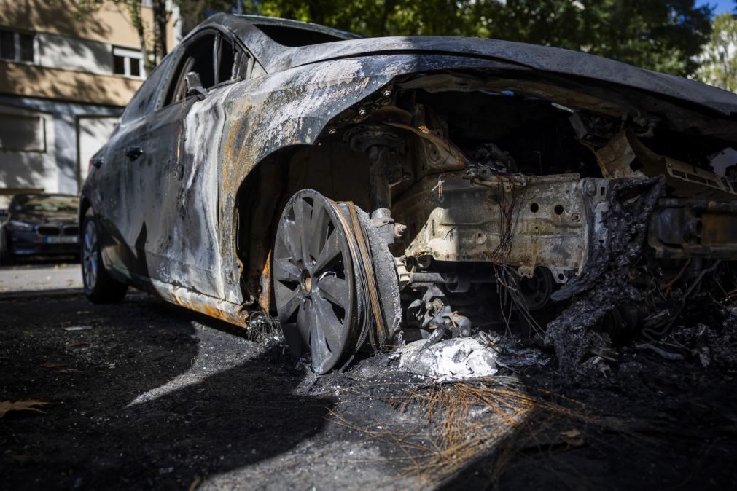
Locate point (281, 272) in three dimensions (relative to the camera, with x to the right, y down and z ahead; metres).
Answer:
(-0.46, 0.14, 3.17)

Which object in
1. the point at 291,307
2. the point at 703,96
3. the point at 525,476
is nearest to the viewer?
the point at 525,476

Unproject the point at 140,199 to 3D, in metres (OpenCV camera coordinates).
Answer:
(-1.59, -0.32, 4.24)

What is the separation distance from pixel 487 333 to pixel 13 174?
67.7 feet

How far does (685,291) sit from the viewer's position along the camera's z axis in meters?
2.90

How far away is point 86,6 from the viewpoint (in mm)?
16828

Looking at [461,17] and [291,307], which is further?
[461,17]

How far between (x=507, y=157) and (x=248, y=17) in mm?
2013

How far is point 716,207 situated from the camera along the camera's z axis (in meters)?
2.51

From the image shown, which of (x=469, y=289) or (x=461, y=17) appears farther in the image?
(x=461, y=17)

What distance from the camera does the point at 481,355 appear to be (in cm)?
287

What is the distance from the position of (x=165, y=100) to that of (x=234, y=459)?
318cm

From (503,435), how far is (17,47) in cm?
2276

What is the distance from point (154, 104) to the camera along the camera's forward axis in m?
4.53

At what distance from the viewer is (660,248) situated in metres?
2.45

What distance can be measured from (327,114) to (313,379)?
3.96 feet

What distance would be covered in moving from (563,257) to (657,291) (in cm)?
53

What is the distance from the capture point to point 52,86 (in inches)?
805

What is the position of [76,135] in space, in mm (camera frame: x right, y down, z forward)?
(-9983, -3747, 20766)

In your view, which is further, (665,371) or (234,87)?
(234,87)

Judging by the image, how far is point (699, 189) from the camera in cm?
286

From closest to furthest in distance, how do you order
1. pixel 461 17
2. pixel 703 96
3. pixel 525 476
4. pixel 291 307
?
1. pixel 525 476
2. pixel 703 96
3. pixel 291 307
4. pixel 461 17

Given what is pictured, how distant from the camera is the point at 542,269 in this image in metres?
3.09
